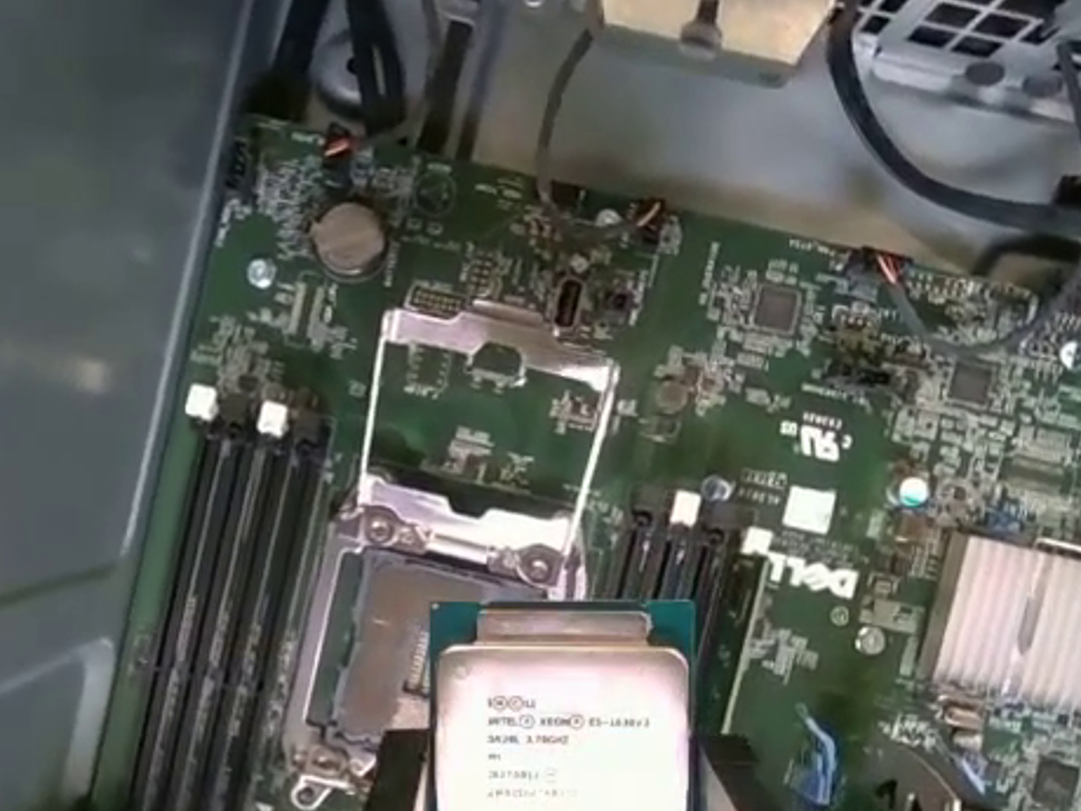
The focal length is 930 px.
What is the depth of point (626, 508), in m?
0.27
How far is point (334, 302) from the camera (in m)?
0.27
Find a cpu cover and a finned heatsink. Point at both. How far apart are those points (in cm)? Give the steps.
Cpu cover: at (492, 325), depth ≈ 26.5 cm
Finned heatsink: at (1016, 612), depth ≈ 25.2 cm
Difference in the image plane ≈ 16.4 cm
Depth difference = 26.5 - 25.2 = 1.3 cm
Total distance = sqrt(difference in the image plane^2 + depth difference^2) = sqrt(16.4^2 + 1.3^2) = 16.5 cm
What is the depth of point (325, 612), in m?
0.27
